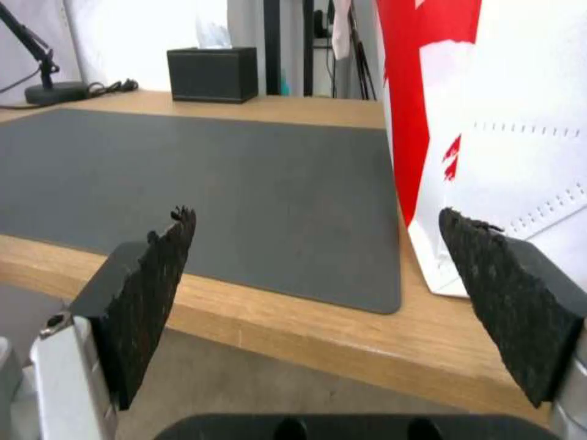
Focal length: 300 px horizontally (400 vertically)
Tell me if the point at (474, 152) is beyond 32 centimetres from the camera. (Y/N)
N
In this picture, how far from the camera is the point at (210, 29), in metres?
roughly 0.760 metres
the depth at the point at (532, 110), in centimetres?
roughly 19.1 centimetres
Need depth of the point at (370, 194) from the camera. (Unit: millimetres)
roughly 376 millimetres
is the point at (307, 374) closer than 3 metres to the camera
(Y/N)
Y
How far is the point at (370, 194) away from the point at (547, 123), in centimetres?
roughly 19.8 centimetres
